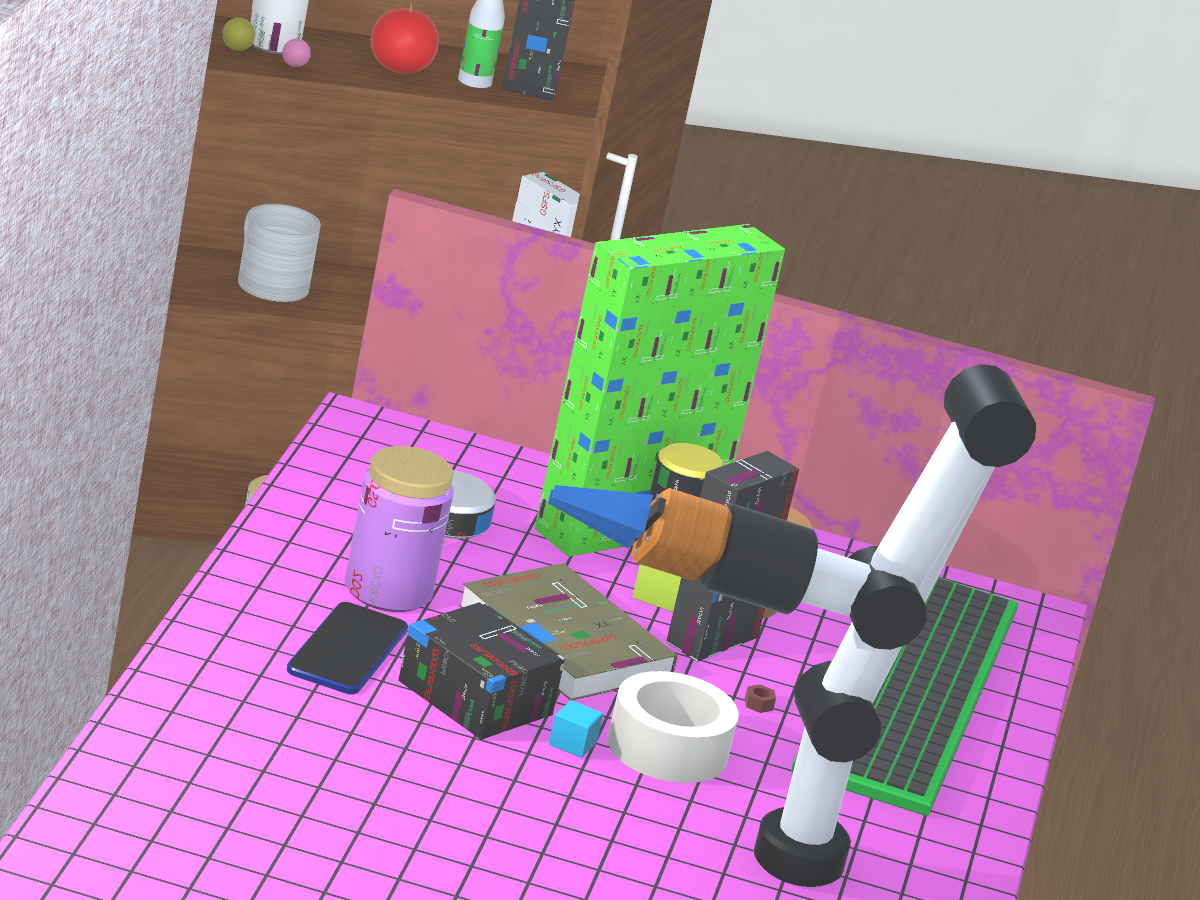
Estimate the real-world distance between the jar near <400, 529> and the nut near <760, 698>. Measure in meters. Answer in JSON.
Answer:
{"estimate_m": 0.37}
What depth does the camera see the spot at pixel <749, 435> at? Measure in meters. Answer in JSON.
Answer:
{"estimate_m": 4.07}
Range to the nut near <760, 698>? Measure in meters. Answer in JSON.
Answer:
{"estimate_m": 3.55}
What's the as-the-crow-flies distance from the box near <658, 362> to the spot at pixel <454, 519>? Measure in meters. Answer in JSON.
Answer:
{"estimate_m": 0.25}
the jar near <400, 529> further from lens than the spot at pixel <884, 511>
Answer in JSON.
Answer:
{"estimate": false}
